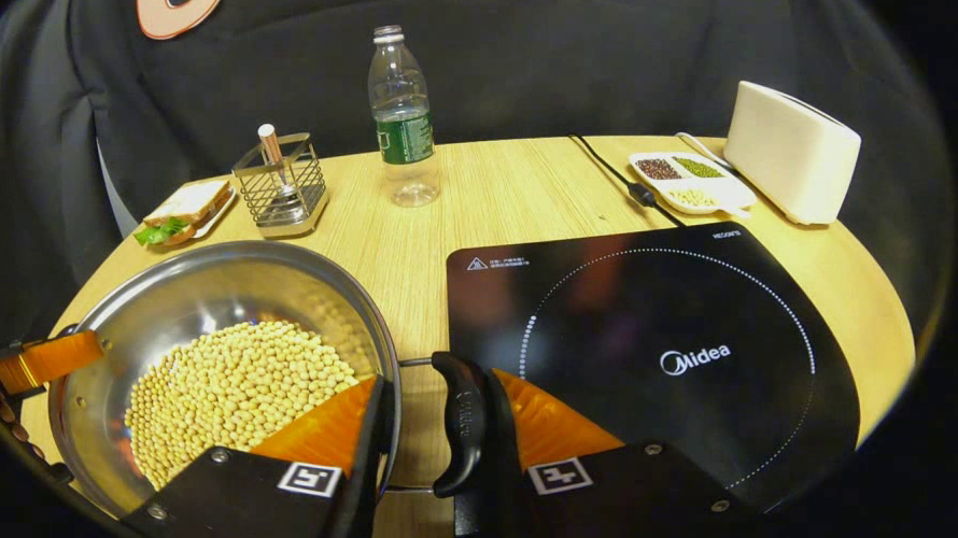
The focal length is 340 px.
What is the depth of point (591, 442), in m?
0.076
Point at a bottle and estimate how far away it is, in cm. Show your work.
Location: (397, 85)
Opposite edges: (374, 120), (429, 111)
Span in pixels = sqrt((429 - 374)**2 + (120 - 111)**2) = 56 px
Real span ~ 6.1 cm
Distance from the camera = focal length * real span / span in pixels = 340 * 6.1 / 56 = 37.0 cm
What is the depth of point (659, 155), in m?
0.439
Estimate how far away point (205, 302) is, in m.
0.247
